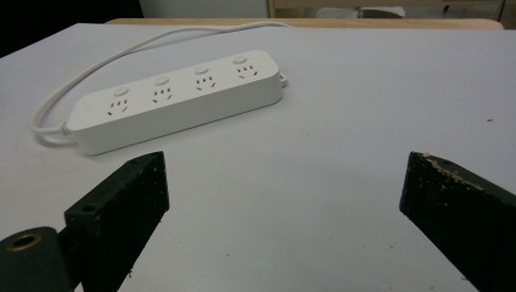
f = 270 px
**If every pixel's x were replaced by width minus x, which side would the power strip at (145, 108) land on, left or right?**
Right.

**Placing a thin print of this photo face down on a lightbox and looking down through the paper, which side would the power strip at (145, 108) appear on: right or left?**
Right.

